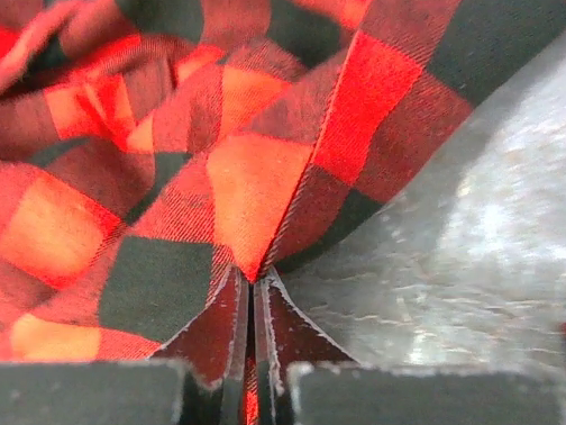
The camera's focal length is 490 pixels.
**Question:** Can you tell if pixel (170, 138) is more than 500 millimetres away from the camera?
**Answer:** no

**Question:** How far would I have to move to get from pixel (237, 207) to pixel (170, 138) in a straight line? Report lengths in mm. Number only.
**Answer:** 65

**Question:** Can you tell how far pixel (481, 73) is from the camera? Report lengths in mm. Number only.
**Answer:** 161

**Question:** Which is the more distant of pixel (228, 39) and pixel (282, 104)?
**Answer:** pixel (228, 39)

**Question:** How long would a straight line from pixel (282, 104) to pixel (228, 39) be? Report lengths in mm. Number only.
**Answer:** 69

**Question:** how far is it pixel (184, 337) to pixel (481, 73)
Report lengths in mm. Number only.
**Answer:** 130

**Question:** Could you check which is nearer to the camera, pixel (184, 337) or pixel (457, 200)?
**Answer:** pixel (184, 337)

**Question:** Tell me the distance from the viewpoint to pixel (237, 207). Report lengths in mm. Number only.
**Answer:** 158

